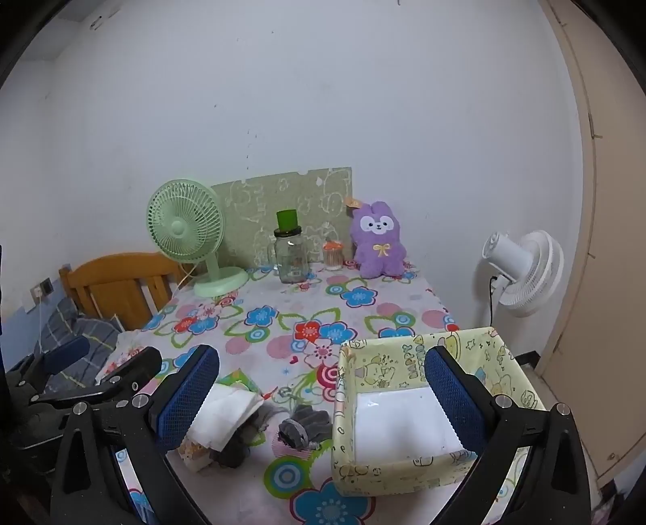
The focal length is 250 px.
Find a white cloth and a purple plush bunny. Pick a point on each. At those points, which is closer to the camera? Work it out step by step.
White cloth: pixel (227, 407), depth: about 22.6 cm
Purple plush bunny: pixel (380, 254), depth: about 60.9 cm
Comparison: 22.6 < 60.9
Closer to the camera: white cloth
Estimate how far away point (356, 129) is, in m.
0.61
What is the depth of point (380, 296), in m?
0.54
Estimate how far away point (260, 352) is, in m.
0.41
